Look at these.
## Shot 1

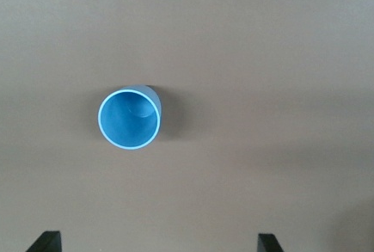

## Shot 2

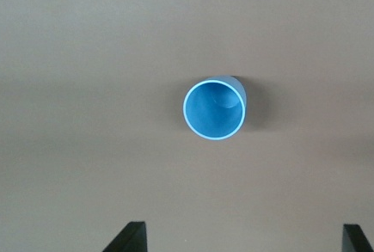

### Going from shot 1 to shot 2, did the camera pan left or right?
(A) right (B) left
B

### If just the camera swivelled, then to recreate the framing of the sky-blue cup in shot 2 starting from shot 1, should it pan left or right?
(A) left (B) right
A

